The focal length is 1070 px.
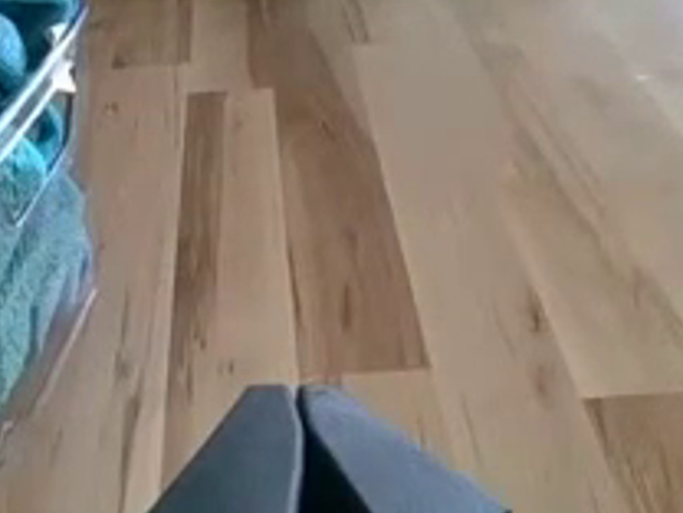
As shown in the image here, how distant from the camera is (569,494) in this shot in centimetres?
31.4

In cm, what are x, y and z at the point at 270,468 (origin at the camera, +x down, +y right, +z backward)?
(1.7, -0.6, -8.4)

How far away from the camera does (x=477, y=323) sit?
15.01 inches

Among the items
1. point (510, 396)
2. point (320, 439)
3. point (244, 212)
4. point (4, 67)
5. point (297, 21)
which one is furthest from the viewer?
point (297, 21)

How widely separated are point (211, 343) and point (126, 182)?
0.126 meters

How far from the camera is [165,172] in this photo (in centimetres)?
47.5

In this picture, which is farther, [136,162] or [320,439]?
[136,162]

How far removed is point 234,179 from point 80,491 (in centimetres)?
19.2

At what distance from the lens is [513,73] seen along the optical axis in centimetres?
55.4

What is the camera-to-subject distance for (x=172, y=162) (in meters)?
0.484

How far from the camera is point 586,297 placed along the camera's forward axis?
39.3cm

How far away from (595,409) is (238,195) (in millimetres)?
183

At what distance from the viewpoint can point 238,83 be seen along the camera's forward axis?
0.556m

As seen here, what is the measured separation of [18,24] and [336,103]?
0.230 metres

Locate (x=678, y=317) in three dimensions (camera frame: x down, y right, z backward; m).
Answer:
(0.021, 0.113, -0.382)

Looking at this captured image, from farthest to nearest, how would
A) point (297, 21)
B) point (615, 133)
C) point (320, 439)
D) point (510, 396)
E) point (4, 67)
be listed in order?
point (297, 21) → point (615, 133) → point (510, 396) → point (4, 67) → point (320, 439)

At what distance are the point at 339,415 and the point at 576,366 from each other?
0.273 meters

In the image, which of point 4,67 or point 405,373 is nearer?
point 4,67

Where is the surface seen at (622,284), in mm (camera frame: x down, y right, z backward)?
(10, 99, -399)

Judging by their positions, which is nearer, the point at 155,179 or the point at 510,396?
the point at 510,396

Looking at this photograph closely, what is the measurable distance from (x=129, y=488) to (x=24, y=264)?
0.247ft

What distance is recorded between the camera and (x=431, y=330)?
0.378m

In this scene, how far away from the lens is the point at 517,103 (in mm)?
528
